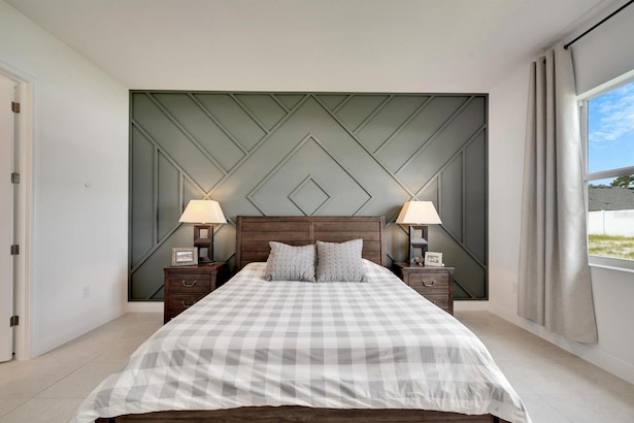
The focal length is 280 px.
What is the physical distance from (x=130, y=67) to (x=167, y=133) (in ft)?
2.50

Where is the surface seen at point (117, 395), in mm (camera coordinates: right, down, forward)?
(-886, 817, 1235)

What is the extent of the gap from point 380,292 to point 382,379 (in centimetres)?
93

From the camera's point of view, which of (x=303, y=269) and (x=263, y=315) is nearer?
(x=263, y=315)

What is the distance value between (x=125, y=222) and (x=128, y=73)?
171 cm

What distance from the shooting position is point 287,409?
1.26 m

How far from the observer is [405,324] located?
1.51 meters

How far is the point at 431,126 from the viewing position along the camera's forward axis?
3525 mm

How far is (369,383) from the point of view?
126 cm

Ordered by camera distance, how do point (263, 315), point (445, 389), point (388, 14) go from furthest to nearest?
point (388, 14) → point (263, 315) → point (445, 389)

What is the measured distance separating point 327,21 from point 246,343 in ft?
7.81

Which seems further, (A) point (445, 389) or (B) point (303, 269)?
(B) point (303, 269)

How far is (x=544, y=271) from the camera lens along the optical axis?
2.54m

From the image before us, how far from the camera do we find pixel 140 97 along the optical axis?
3.52 m

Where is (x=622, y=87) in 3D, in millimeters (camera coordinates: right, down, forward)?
(2430, -988, 2192)

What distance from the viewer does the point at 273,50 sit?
2.62 meters

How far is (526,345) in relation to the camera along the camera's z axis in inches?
100

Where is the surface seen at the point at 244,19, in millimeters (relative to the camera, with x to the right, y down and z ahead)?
(-573, -1527, 2235)

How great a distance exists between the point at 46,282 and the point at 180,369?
2.13 m

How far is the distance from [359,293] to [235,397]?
3.84ft

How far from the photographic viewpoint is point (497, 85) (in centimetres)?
330

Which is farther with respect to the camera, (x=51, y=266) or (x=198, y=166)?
(x=198, y=166)

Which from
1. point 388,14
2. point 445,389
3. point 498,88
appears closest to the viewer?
point 445,389
